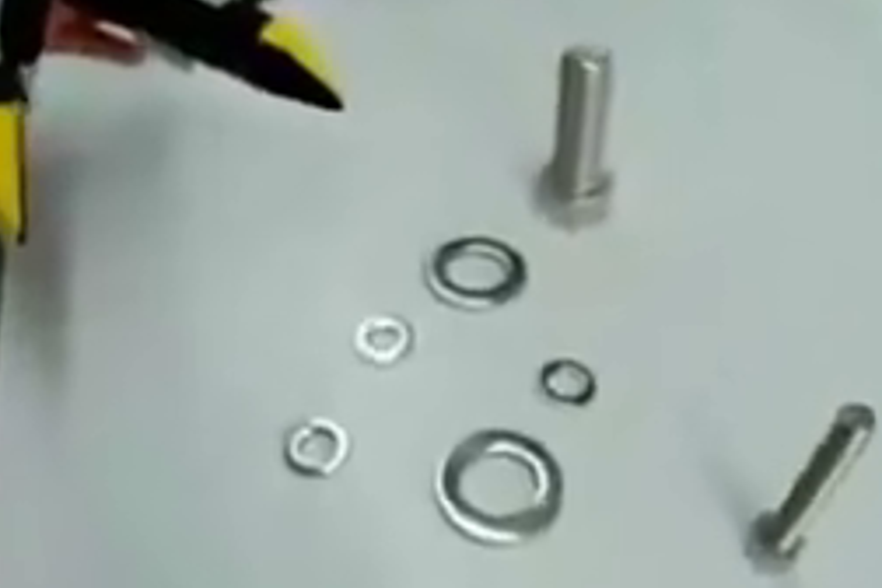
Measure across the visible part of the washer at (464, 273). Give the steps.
Real size ≈ 3.5 cm
Edges: (428, 273), (526, 273)
Size in pixels = 526 - 428 = 98 px
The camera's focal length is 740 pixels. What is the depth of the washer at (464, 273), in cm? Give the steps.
Distance = focal length · real size / size in pixels = 740 · 3.5 / 98 = 26.4 cm
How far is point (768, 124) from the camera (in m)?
0.329
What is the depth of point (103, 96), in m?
0.384
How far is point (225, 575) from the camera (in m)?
0.197
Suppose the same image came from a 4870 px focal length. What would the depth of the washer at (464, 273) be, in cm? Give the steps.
Distance = focal length · real size / size in pixels = 4870 · 3.5 / 98 = 173.9 cm
